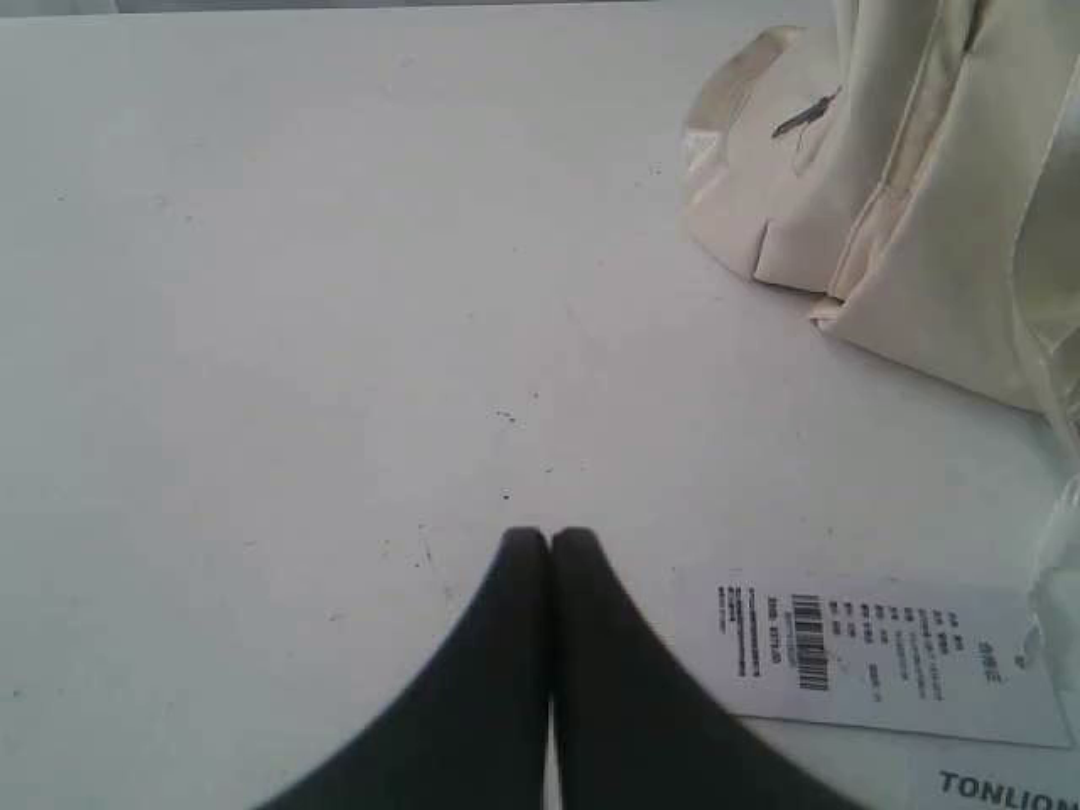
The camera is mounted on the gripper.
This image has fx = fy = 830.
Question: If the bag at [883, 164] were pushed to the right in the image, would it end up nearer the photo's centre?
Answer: No

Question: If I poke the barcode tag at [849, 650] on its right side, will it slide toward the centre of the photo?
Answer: Yes

